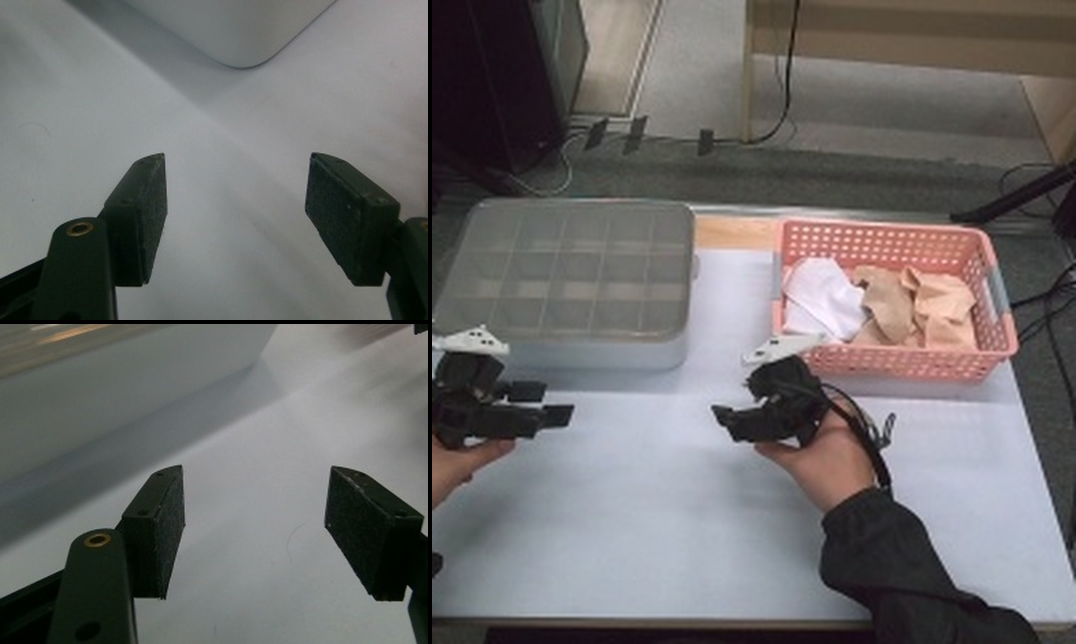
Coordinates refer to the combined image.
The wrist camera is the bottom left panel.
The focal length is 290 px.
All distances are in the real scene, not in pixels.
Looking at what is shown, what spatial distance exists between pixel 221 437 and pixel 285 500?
5.9 cm

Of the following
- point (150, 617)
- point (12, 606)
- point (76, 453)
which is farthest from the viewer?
point (76, 453)

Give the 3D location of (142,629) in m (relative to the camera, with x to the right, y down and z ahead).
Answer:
(-0.035, 0.071, 0.142)

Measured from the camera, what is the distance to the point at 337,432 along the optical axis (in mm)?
220

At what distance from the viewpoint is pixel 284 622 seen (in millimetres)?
156

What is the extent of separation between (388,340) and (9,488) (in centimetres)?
34.5

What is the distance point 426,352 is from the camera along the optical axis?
292mm

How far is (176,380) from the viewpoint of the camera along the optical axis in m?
0.169

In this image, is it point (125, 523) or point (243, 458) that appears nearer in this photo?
point (125, 523)

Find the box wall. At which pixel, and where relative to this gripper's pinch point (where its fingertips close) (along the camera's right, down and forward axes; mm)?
(78, 409), offset (-78, -41, 25)

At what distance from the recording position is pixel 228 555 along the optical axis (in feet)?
0.540

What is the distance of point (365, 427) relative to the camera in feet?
0.753

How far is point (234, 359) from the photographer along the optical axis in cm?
19.4

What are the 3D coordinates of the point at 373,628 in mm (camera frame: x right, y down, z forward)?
(94, 85, 164)

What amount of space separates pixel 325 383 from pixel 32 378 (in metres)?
0.212

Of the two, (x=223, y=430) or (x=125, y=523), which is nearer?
(x=125, y=523)

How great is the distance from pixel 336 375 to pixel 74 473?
22.0 cm

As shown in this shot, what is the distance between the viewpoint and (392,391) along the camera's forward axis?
25.5 cm
